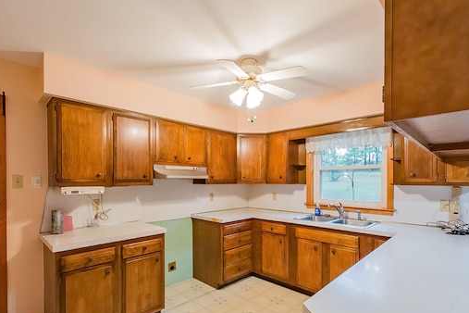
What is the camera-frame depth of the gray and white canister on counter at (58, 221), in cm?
229.9
